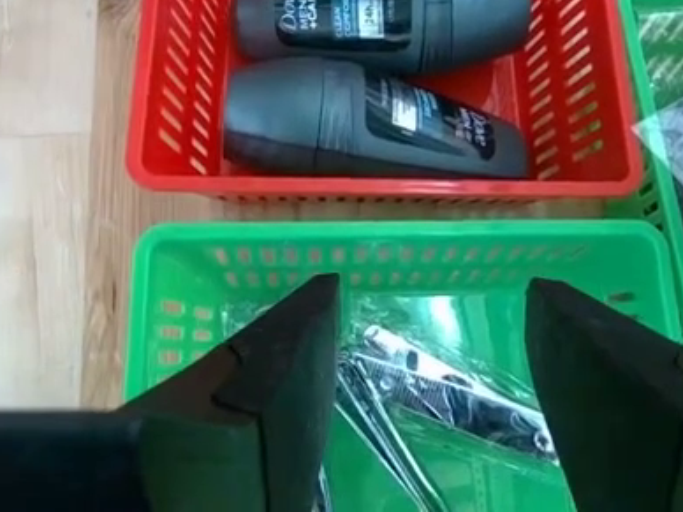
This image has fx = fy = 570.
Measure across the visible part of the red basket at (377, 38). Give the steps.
Actual span ~ 15.1 cm
Edges: (142, 37), (623, 40)
Apparent span = sqrt((623 - 142)**2 + (40 - 37)**2) = 481 px
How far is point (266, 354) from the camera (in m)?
0.07
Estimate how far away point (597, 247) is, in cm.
17.7
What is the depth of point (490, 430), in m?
0.19
